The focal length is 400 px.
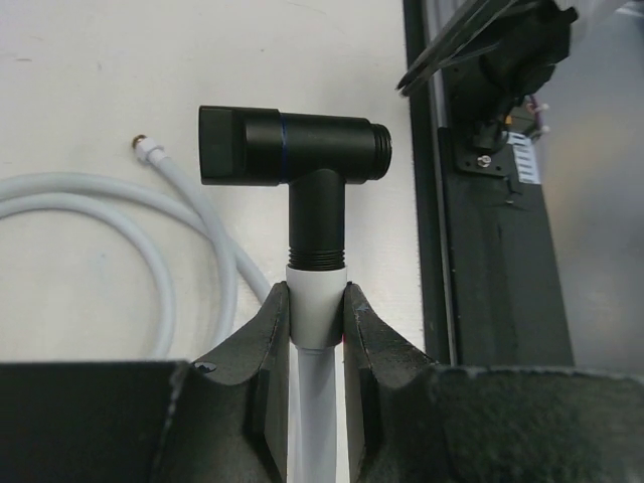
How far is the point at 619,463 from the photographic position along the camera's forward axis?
0.029 meters

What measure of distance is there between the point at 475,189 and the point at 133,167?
0.367 m

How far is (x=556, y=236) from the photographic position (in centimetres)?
46.1

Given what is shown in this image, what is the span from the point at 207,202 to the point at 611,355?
450mm

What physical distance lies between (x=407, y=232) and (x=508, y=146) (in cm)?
19.1

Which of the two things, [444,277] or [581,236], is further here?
[581,236]

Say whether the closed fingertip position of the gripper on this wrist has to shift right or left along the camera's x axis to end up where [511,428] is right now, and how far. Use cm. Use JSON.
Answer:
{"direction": "right", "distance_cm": 1.6}

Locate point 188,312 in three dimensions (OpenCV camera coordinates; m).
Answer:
(-0.118, 0.056, 0.342)

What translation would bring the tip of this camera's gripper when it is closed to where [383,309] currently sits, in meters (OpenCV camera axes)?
(0.059, 0.043, 0.234)

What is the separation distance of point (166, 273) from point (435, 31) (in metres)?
0.472

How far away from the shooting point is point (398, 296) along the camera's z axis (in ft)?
1.285

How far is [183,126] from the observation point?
404 mm

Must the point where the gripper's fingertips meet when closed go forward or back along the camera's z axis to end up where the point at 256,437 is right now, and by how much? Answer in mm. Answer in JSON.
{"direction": "back", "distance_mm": 92}

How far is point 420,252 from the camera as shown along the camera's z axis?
0.416 m

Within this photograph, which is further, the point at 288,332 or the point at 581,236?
the point at 581,236

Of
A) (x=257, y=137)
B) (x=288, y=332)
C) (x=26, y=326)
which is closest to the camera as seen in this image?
(x=288, y=332)

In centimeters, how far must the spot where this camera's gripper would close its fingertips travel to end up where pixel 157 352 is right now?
22.8

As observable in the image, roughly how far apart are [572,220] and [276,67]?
39.8 centimetres

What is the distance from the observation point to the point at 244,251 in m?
0.372

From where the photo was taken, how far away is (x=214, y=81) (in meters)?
0.431

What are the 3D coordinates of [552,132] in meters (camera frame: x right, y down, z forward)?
(0.305, -0.154, 0.522)

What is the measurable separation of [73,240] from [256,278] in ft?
0.527

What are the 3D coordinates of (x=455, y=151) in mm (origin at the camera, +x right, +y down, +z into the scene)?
(153, -113, 462)

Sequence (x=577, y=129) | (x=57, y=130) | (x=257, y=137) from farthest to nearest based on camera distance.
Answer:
(x=577, y=129) > (x=57, y=130) > (x=257, y=137)

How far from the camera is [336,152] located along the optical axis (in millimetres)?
135

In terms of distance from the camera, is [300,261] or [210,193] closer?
[300,261]

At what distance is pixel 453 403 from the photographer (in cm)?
3.2
